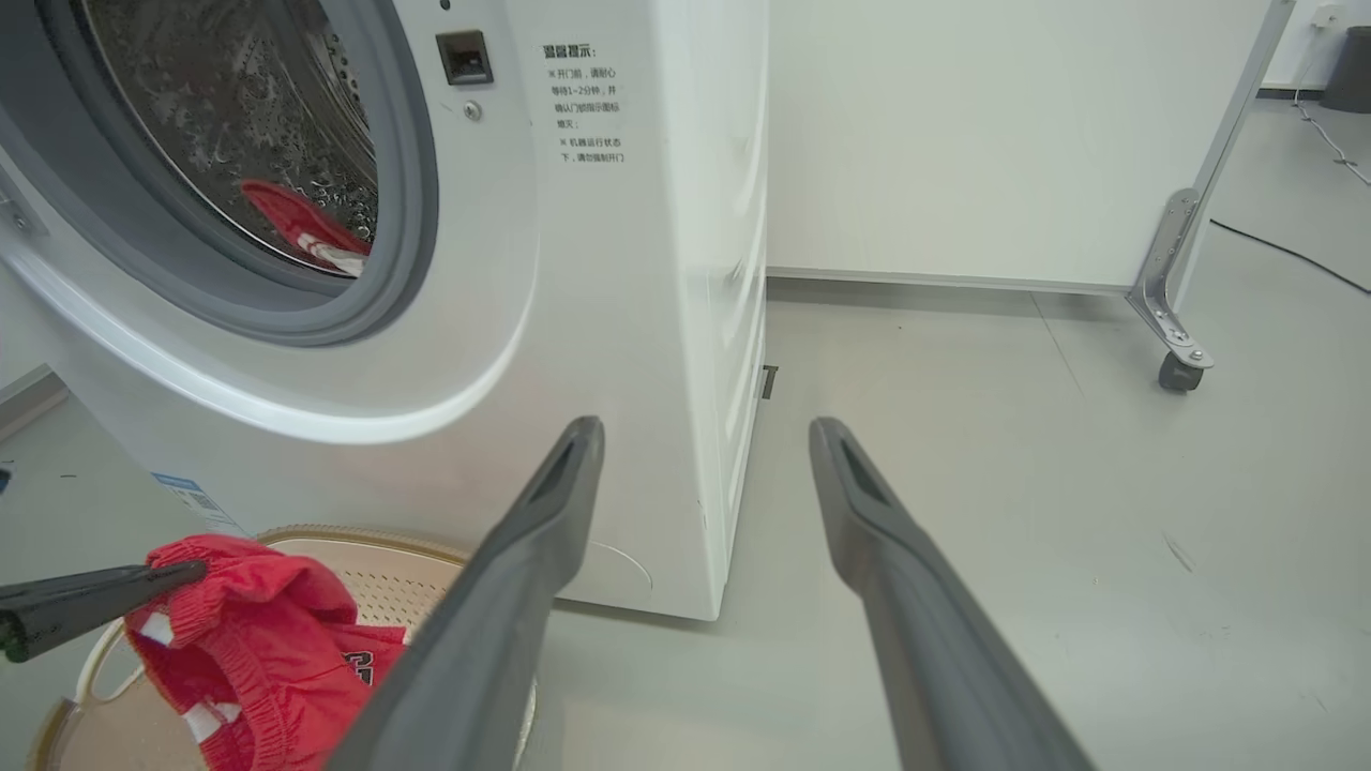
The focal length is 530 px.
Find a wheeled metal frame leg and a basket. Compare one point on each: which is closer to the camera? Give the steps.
Wheeled metal frame leg: at (1187, 362), depth: about 62.9 cm
Basket: at (111, 731), depth: about 31.1 cm
Compare the depths: 31.1 < 62.9
Closer to the camera: basket
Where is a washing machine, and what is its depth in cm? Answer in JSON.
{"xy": [521, 205], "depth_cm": 24.8}
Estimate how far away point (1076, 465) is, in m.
0.58
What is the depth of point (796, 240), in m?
0.81
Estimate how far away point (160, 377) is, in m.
0.38
